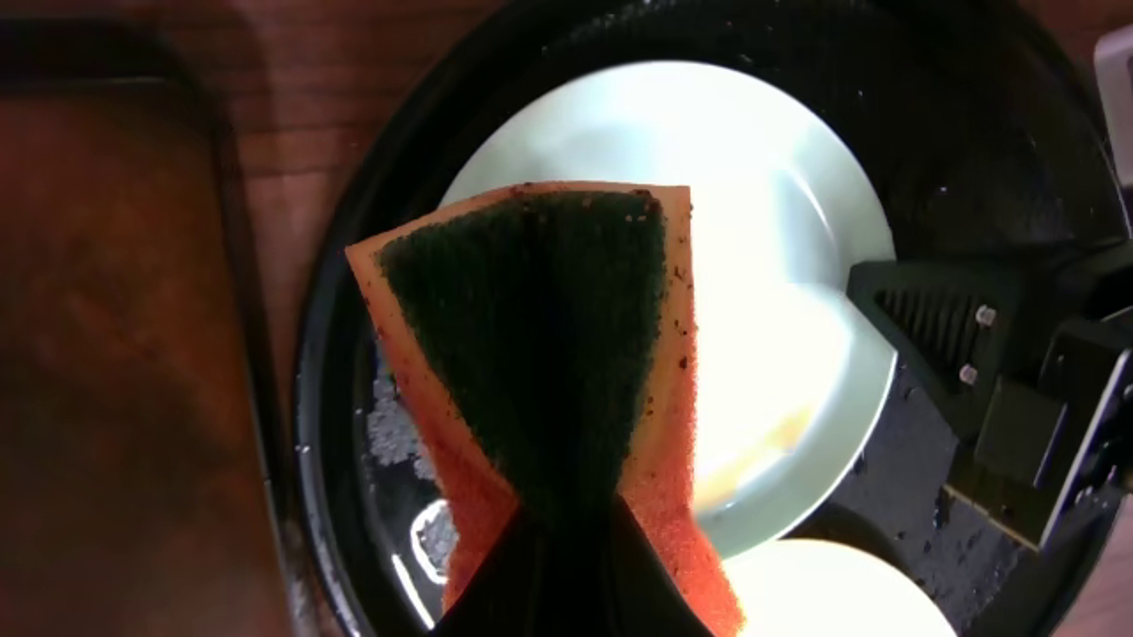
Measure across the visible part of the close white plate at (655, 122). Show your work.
Physical size: about 18.5 cm
Opposite edges: (571, 82), (861, 448)
Apparent size = sqrt((861 - 571)^2 + (448 - 82)^2) = 467 px
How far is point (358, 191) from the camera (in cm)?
18.3
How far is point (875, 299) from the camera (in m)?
0.208
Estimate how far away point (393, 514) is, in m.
0.209
